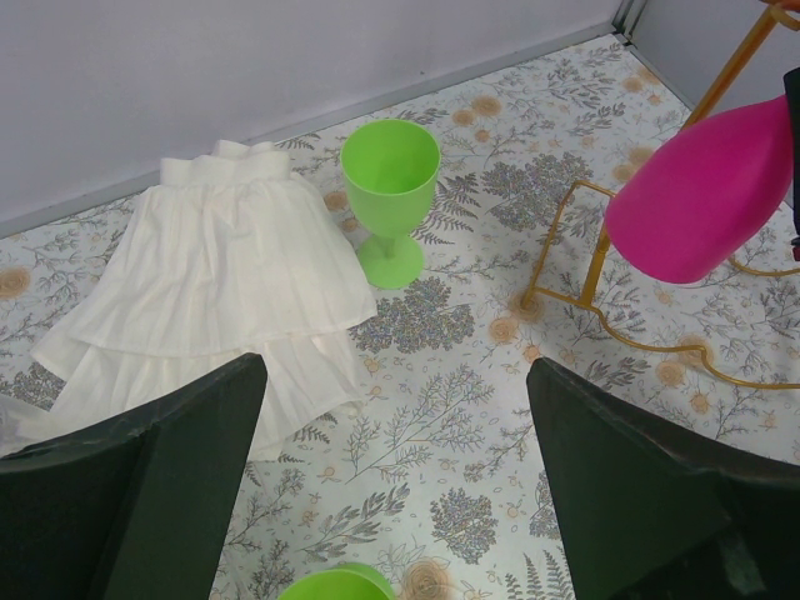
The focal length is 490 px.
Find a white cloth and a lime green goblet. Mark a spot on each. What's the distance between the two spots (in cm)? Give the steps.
White cloth: at (231, 263), depth ≈ 47.2 cm
Lime green goblet: at (390, 155), depth ≈ 44.3 cm
Difference across the image ≈ 18.2 cm
Depth difference = 47.2 - 44.3 = 2.9 cm
Straight-line distance = √(difference across the image² + depth difference²) = √(18.2² + 2.9²) = 18.4 cm
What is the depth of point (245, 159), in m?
0.535
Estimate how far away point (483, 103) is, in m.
0.664
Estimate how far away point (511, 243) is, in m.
0.564
